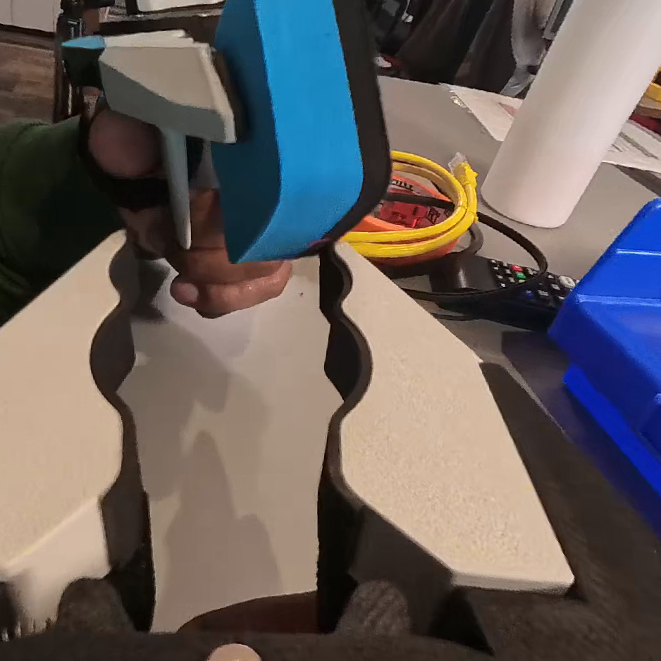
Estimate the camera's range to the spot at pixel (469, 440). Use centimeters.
The spot at pixel (469, 440) sits about 8.5 cm away.
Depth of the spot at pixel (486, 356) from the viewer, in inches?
Around 13.0 in.
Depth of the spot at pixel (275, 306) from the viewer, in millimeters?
The camera is 311 mm from the spot at pixel (275, 306).
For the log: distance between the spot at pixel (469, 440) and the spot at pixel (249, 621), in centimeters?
I get 12.9 cm.
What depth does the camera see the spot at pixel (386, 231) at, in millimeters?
Roughly 363 mm from the viewpoint.
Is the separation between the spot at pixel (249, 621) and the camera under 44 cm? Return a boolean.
true
